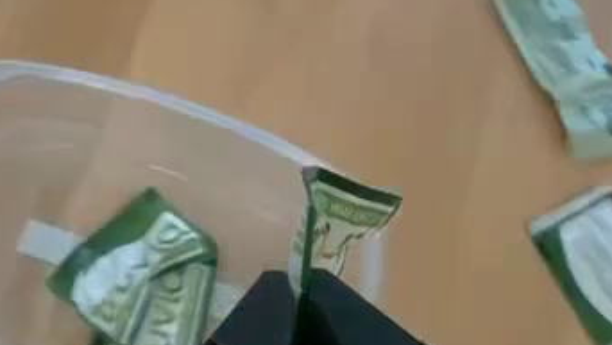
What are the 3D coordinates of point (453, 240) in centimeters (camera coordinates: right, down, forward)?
(5.5, 2.6, 22.9)

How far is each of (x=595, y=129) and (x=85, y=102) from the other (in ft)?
0.660

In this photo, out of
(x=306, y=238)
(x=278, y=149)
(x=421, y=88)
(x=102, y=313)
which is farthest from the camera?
(x=421, y=88)

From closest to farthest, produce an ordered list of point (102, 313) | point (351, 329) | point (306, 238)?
point (351, 329) < point (306, 238) < point (102, 313)

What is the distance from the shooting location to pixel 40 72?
0.550ft

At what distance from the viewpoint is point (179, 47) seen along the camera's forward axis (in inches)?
8.75

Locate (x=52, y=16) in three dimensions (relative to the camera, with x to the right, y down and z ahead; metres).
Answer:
(-0.097, -0.060, 0.213)

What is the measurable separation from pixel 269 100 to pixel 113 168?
0.212 feet

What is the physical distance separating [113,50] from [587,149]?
7.54 inches

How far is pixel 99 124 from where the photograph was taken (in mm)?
207

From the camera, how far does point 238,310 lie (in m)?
0.085

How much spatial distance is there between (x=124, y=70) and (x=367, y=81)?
9.5 centimetres

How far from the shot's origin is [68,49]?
0.694ft

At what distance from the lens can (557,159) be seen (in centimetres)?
24.8

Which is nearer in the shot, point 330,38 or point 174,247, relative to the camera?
point 174,247

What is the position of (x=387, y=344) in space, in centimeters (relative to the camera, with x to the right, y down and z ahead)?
(1.0, 2.2, 7.6)

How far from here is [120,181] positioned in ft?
0.668

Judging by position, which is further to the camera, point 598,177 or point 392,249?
point 598,177

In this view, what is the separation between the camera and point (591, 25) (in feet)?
0.879

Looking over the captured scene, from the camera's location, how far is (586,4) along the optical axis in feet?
0.886

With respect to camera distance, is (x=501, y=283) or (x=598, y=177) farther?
(x=598, y=177)

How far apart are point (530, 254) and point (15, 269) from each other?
0.191 meters

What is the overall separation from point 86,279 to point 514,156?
0.170 m
